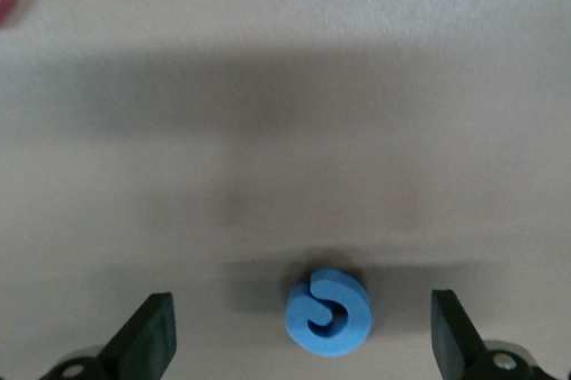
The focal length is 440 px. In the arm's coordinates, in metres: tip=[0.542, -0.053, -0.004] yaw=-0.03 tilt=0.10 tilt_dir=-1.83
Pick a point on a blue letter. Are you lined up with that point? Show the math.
Blue letter: pixel (327, 314)
Spot straight below the gripper: (304, 297)
Offset right in the picture ≈ 0.008 m
Offset up in the picture ≈ -0.004 m
Picture right, in the arm's axes = (cos(yaw), sin(yaw)) = (cos(-0.03), sin(-0.03)) = (1.000, -0.030)
Picture up, in the arm's axes = (-sin(yaw), cos(yaw)) = (0.030, 1.000)
Move = offset right × picture right + offset up × picture up = 0.008 × (1.000, -0.030) + (-0.004) × (0.030, 1.000) = (0.008, -0.004) m
Target = tip + move = (0.542, -0.053) + (0.008, -0.004) = (0.550, -0.057) m
Distance to move = √(0.008² + (-0.004)²) = 0.009 m
Lined up (within 0.02 m)? 0.009 < 0.02, so yes
